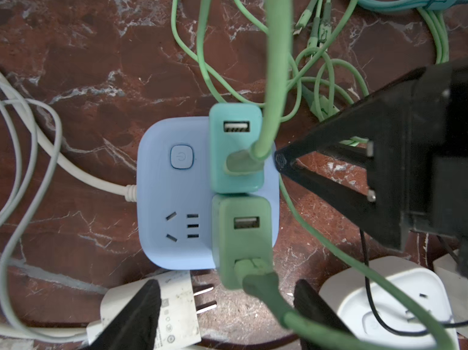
Are the gripper fingertips closer than 9.8 millimetres to the green plug block at pixel [227, 243]? -> No.
Relative to the hand, does the pale blue square socket block at pixel [158, 196] fall on the left or right? -> Left.
what is distance of the teal plug block at pixel [221, 149] to the camera
I need it in mm. -> 96 millimetres.
If the end effector travels 40 millimetres straight along where it's pointed, does it stop short of the pale blue square socket block at pixel [158, 196]? -> Yes.
Please state the horizontal and vertical adjustment that aligns the gripper's axis with the teal plug block at pixel [221, 149]. I need it in mm. -> 2 millimetres to the left / 55 millimetres up.
